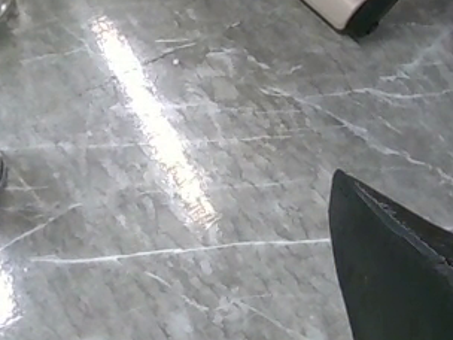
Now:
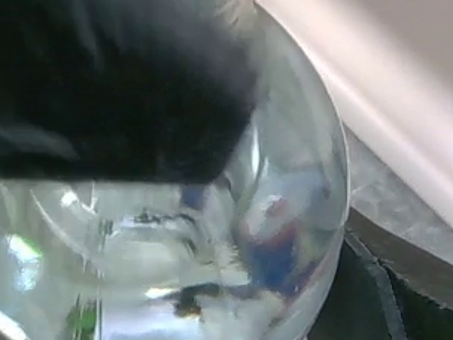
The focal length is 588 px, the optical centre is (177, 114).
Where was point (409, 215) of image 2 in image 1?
out of view
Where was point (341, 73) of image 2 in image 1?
out of view
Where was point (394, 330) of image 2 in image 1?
on the gripper
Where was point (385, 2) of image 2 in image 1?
out of view
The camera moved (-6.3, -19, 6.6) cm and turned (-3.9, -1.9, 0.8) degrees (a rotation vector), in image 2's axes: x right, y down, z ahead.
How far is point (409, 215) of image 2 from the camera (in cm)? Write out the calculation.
Match in image 1: out of view, so can't triangulate
Estimated depth ~ 38.7 cm
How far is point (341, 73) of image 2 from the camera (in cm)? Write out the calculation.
Match in image 1: out of view, so can't triangulate
Estimated depth ~ 39.2 cm
